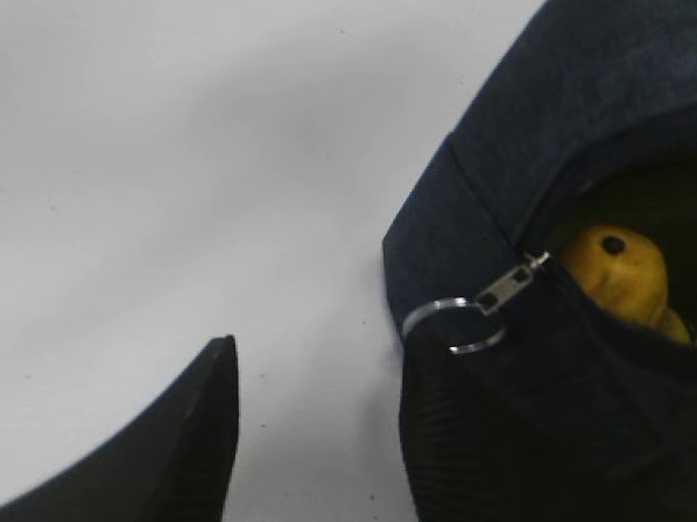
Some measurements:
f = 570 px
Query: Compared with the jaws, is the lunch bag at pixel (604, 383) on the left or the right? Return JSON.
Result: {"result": "right"}
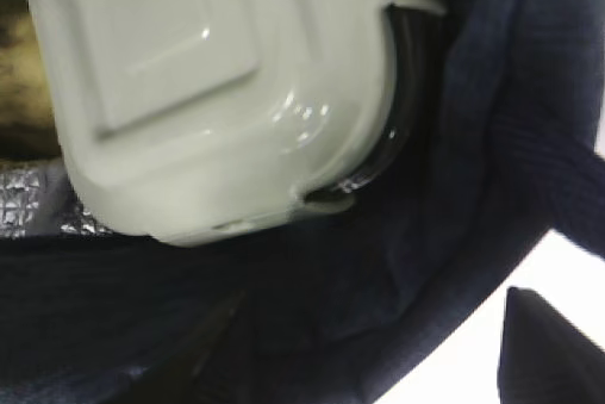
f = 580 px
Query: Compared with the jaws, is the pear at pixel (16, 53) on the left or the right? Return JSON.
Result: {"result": "left"}
